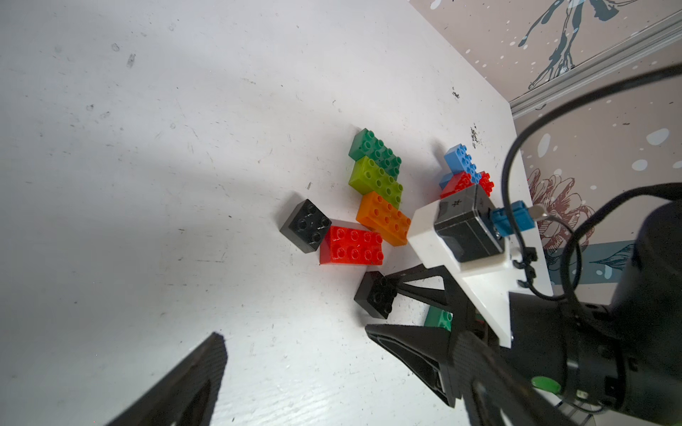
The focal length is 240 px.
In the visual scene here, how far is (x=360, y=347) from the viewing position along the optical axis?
0.229 m

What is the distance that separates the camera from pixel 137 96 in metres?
0.170

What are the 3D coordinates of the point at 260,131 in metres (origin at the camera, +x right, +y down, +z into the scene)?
(-0.072, -0.066, 0.219)

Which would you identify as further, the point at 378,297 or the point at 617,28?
the point at 617,28

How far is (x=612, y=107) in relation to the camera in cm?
59.1

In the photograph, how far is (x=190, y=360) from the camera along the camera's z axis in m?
0.077

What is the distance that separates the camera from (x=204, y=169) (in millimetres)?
184

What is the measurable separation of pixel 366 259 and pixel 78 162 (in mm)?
212

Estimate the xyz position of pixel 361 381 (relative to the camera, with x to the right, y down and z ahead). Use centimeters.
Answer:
(2.1, 15.0, 22.1)

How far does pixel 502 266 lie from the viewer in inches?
5.05

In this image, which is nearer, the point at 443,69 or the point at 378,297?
the point at 378,297

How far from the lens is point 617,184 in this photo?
1.840 ft

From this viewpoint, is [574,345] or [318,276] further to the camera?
[318,276]

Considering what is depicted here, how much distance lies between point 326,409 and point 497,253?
0.177 m

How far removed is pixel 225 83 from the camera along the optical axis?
0.691 ft

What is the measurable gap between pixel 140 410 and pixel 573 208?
86.3 cm

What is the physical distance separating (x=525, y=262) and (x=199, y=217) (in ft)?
0.710
